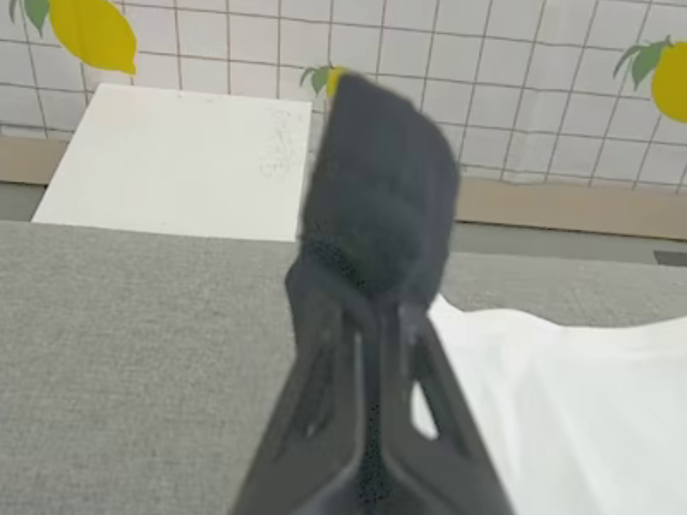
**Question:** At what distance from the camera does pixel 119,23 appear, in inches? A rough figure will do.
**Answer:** That's 31 in.

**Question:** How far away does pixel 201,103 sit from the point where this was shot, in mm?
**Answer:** Maybe 811 mm.

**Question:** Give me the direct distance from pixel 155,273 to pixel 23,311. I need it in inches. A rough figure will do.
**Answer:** approx 2 in

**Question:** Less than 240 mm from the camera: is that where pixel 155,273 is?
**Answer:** No

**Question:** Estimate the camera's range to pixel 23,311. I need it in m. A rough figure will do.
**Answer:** It's roughly 0.34 m from the lens.

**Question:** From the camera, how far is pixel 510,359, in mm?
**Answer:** Around 329 mm.

